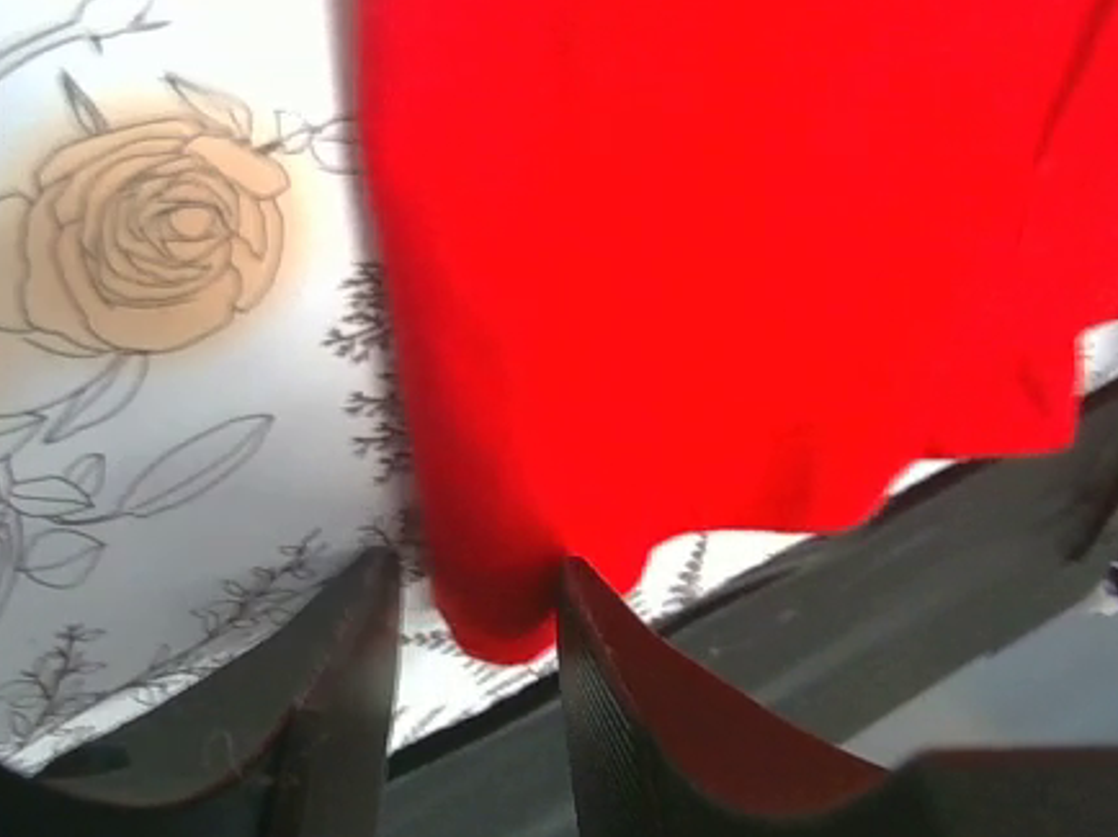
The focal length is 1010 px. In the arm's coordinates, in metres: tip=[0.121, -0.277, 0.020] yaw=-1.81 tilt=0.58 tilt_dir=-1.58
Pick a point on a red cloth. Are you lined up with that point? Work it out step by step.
Red cloth: pixel (774, 135)
Spot straight below the gripper: (467, 574)
Offset right in the image ≈ 0.048 m
Offset up in the image ≈ 0.056 m
Image right, in the arm's axes = (cos(yaw), sin(yaw)) = (cos(-1.81), sin(-1.81)) = (-0.237, -0.972)
Image up, in the arm's axes = (-sin(yaw), cos(yaw)) = (0.972, -0.237)
Move = offset right * image right + offset up * image up = 0.048 * (-0.237, -0.972) + 0.056 * (0.972, -0.237) = (0.043, -0.060) m
Goal = tip + move = (0.121, -0.277) + (0.043, -0.060) = (0.164, -0.337) m
Length of the move = sqrt(0.043^2 + (-0.060)^2) = 0.074 m
Lined up (within 0.02 m)? 0.074 >= 0.02, so no
